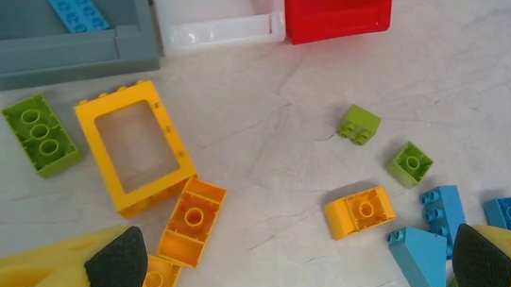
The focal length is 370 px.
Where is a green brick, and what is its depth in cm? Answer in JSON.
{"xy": [49, 146], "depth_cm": 29.6}
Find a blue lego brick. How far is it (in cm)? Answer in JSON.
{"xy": [72, 5], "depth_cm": 34.9}
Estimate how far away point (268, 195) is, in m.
0.333
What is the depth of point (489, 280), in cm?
7.7
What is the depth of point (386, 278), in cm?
32.3
